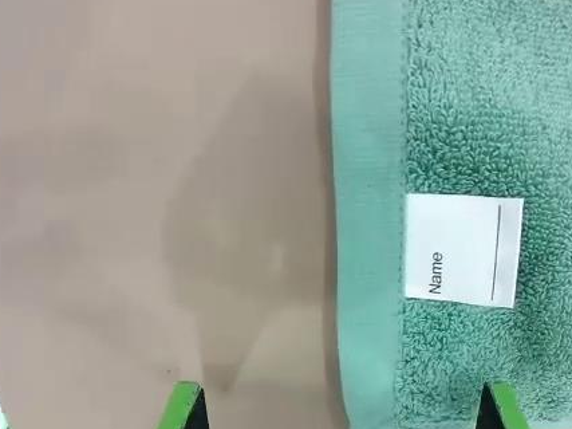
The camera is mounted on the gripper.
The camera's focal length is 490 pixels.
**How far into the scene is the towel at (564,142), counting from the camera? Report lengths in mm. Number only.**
120

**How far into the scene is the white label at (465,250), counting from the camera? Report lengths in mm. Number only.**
132

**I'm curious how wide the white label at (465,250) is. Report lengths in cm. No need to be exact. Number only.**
3

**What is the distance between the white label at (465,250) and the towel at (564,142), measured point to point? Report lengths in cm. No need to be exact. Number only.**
4

